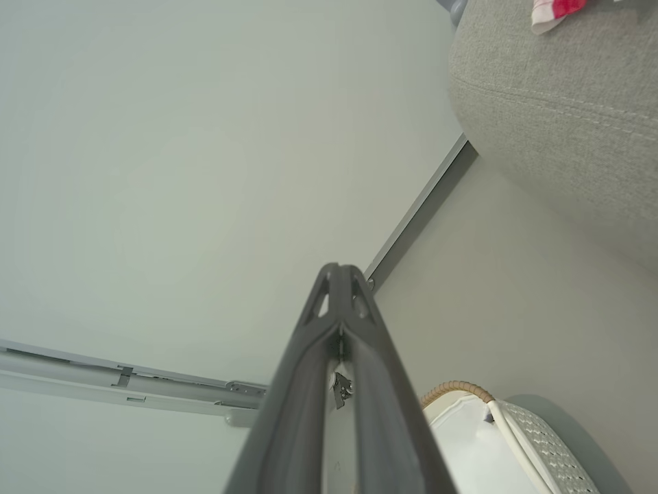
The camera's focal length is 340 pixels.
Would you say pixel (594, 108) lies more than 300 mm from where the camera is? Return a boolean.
false
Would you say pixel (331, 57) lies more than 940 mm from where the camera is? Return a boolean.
false
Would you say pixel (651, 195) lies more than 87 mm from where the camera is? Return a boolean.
true
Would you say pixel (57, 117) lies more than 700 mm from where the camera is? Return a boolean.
false
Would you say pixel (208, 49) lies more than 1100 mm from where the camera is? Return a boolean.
false
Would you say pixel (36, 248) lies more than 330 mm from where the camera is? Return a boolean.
true
